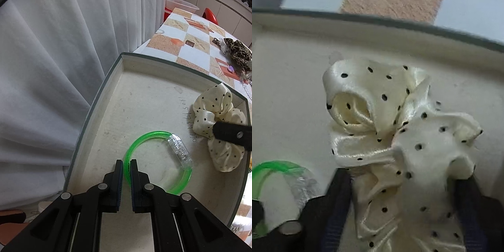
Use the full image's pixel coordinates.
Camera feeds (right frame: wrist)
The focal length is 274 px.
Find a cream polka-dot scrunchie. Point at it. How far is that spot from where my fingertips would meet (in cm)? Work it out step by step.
Where the fingertips would meet: pixel (403, 183), depth ≈ 12.9 cm
Cream polka-dot scrunchie: pixel (404, 154), depth ≈ 10.2 cm
Ahead = object depth − fingertip depth = 10.2 − 12.9 = -2.7 cm
Right of the fingertips ≈ 0.0 cm
Down from the fingertips ≈ -1.9 cm
Total distance = √(ahead² + right² + down²) = √((-2.7)² + 0.0² + (-1.9)²) = 3.3 cm
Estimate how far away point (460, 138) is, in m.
0.11
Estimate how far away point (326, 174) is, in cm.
16.2
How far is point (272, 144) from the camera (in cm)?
18.1
